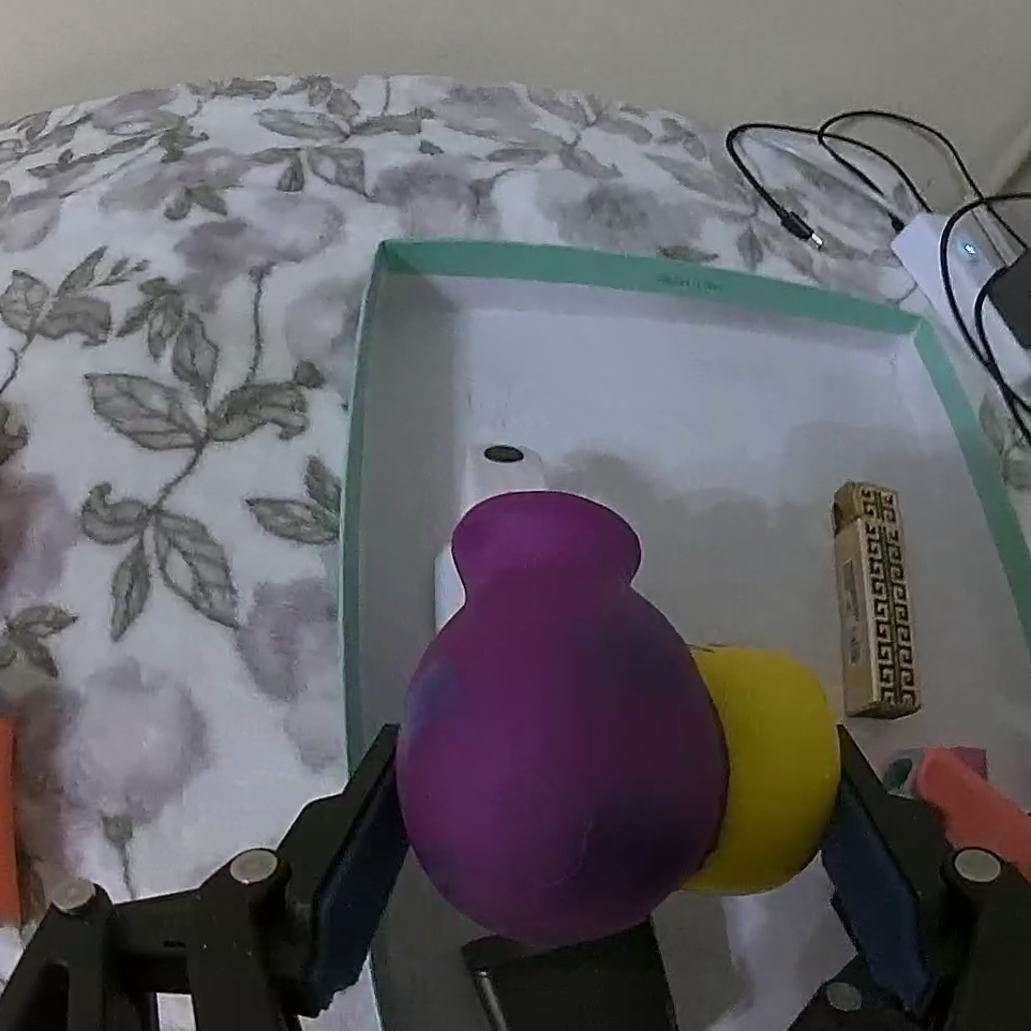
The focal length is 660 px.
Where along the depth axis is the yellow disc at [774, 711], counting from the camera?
3.9 in.
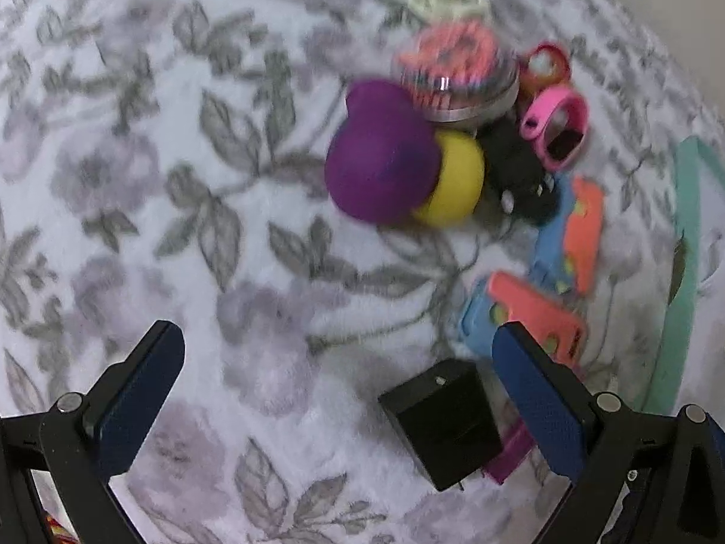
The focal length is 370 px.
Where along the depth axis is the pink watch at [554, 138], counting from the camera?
8.2 in.
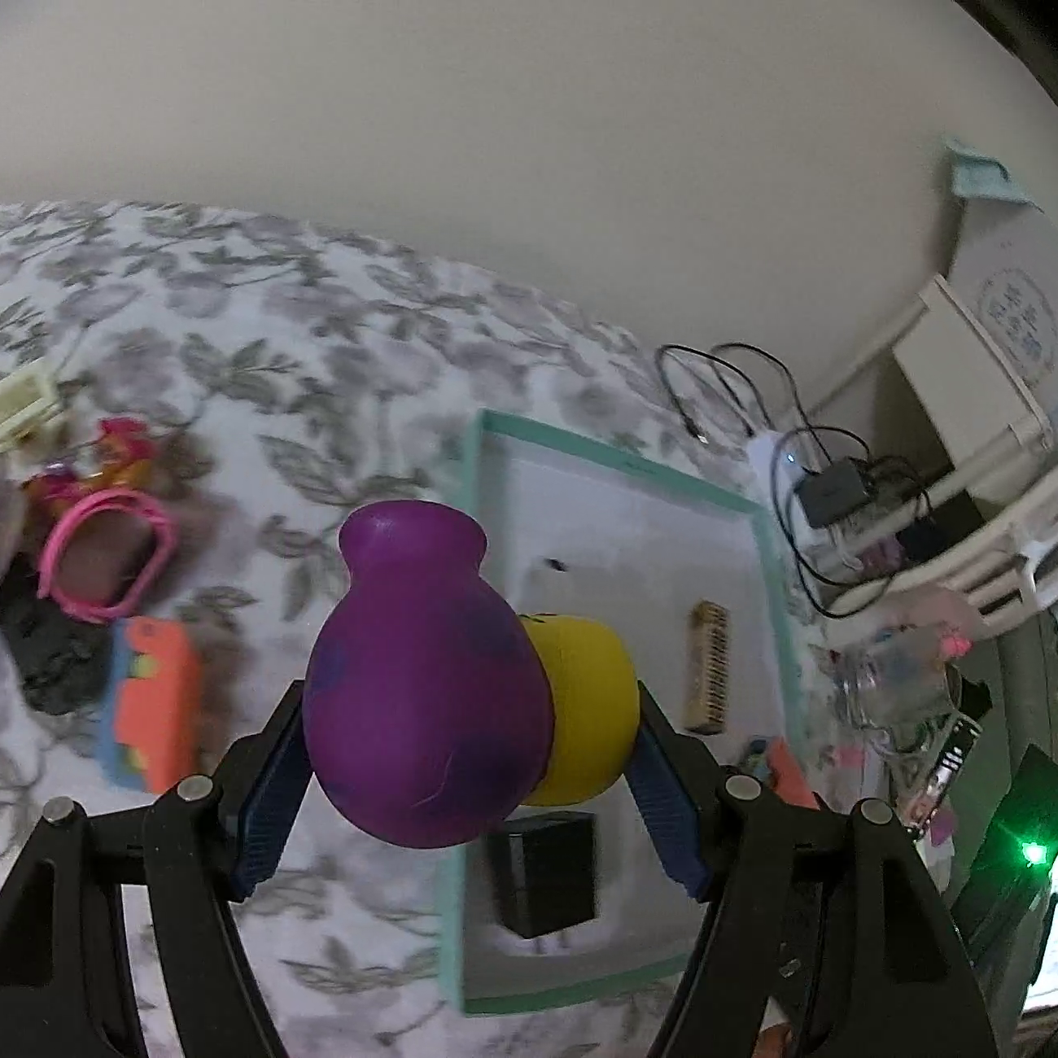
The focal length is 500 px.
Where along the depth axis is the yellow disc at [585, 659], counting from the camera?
4.0 in.
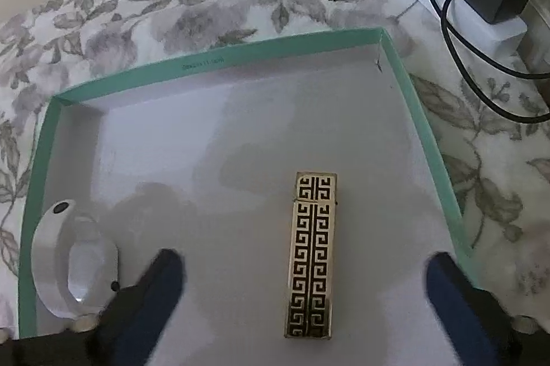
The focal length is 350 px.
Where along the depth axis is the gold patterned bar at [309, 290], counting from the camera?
5.7 in.
